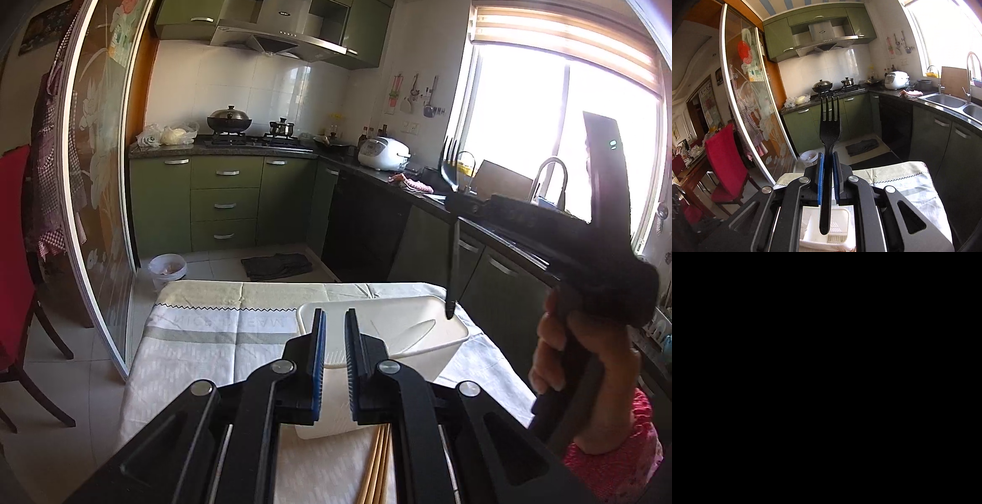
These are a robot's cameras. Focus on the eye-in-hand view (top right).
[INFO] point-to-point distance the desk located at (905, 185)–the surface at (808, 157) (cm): 142.1
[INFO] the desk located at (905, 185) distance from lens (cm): 28.2
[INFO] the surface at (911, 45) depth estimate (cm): 91.2
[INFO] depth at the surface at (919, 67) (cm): 97.1
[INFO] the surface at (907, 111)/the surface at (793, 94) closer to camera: surface at (907, 111)
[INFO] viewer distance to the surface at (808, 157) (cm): 159.7
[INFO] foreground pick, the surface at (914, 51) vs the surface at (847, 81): surface at (914, 51)
